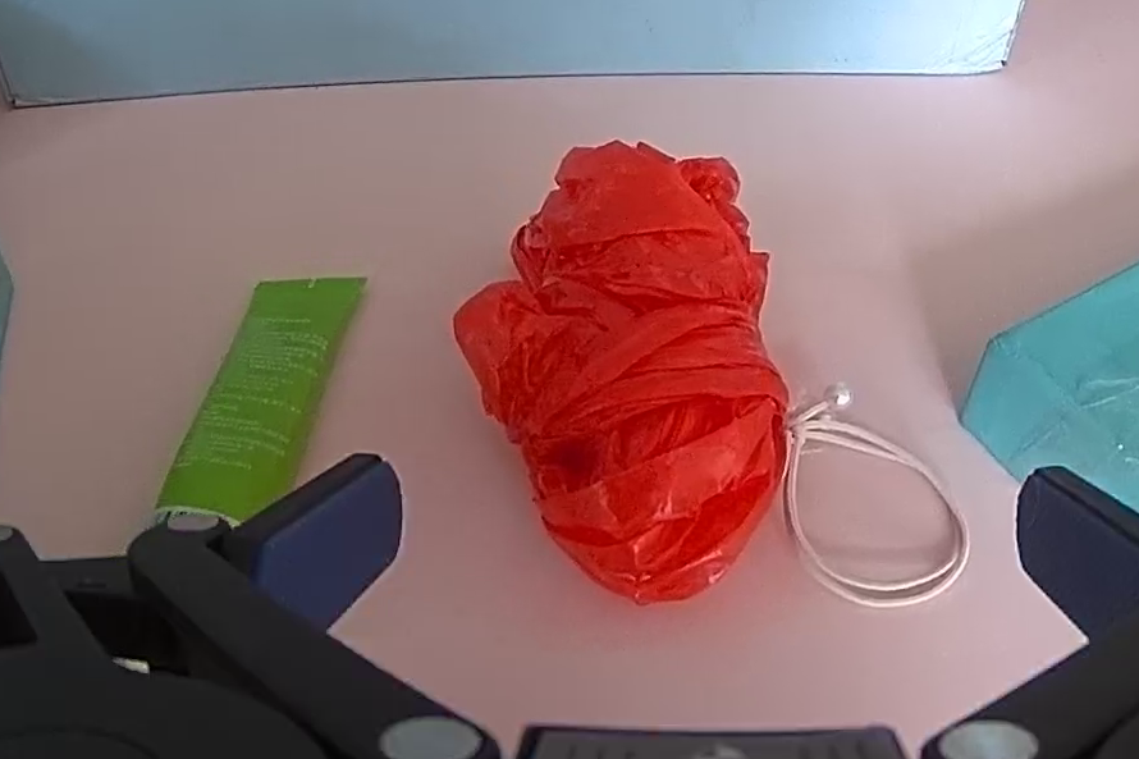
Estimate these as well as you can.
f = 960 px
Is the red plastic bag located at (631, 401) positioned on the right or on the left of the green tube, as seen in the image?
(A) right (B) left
(A) right
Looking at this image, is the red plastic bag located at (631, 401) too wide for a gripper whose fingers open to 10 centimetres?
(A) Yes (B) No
(B) No
